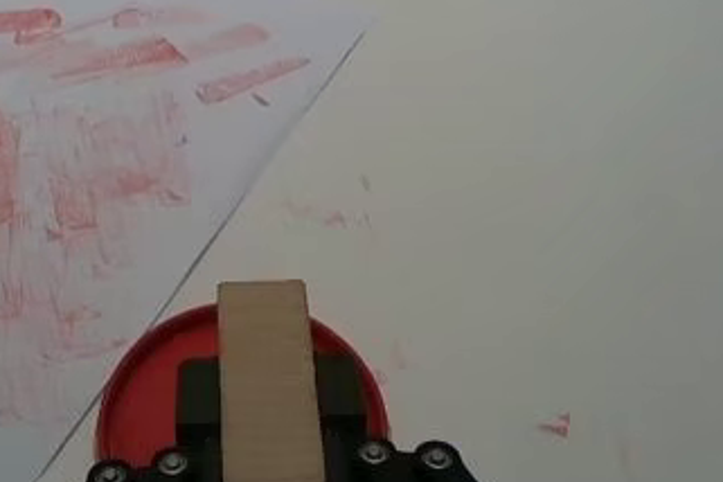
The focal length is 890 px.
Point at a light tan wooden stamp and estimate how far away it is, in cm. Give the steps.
Location: (269, 411)
Endpoints: (222, 421), (319, 418)
Size in pixels = √((319 − 222)² + (421 − 418)²) = 97 px
True size ≈ 1.6 cm
Depth = focal length × true size ÷ size in pixels = 890 × 1.6 ÷ 97 = 14.7 cm
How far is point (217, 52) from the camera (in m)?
0.31
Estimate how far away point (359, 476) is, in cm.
14.4
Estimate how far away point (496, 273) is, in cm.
24.8
